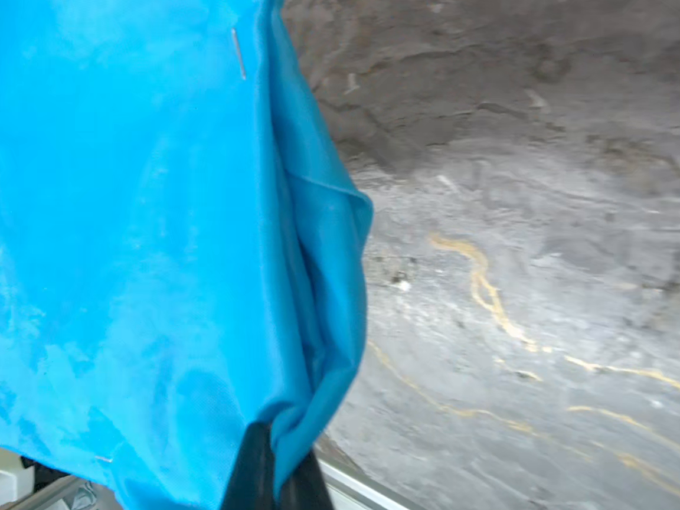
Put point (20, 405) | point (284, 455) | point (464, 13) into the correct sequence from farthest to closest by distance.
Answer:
1. point (464, 13)
2. point (20, 405)
3. point (284, 455)

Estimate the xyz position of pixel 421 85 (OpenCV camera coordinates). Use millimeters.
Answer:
(44, -89, 223)

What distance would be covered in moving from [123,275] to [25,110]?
82 millimetres

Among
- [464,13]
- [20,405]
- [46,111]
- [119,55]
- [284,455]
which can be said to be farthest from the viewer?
[464,13]

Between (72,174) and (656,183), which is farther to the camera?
(656,183)

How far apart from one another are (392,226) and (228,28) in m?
0.178

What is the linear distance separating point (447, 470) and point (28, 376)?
24.7 cm

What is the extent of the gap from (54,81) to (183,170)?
0.075m

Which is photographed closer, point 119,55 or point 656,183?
point 119,55

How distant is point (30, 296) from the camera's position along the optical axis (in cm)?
16.2

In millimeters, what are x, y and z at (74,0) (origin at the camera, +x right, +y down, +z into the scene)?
(-88, -79, 115)

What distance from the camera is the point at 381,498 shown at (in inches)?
12.52

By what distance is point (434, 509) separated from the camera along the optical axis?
293 millimetres

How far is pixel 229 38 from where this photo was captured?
92 mm

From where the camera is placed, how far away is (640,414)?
0.209 m

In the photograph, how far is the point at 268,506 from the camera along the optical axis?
75mm

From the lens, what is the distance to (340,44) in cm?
24.4

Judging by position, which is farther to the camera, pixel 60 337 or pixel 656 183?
pixel 656 183

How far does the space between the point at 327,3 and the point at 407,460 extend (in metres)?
0.289

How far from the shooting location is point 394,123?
0.780 feet

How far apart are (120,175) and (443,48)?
0.174 meters

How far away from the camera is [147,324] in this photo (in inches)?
5.13

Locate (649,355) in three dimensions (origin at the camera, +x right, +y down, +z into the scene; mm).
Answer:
(134, 40, 200)
